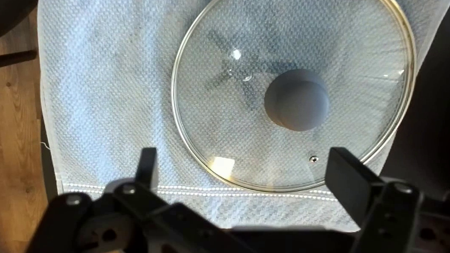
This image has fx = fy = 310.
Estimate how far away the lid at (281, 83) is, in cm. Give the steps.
True size ≈ 26.6 cm
Edges: (172, 83), (413, 83)
Size in the image = 413 - 172 = 241 px
Depth = focal length * true size / size in the image = 310 * 26.6 / 241 = 34.2 cm
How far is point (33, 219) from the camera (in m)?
1.486
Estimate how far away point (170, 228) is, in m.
0.088
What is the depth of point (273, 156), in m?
0.390
